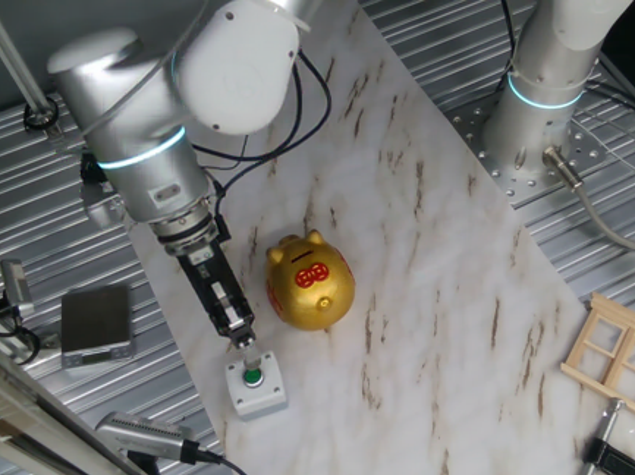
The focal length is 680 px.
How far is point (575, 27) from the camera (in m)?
0.925
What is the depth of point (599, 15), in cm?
91.1
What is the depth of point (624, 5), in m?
0.909
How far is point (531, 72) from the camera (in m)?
1.032
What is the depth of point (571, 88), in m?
1.044
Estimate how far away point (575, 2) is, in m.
0.881
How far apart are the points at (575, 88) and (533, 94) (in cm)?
6.5
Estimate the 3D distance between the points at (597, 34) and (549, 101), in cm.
13.9
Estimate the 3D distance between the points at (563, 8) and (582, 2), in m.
0.025
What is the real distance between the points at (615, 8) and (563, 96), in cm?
17.0
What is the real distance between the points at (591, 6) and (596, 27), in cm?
4.6
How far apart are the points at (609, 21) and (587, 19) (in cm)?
4.0
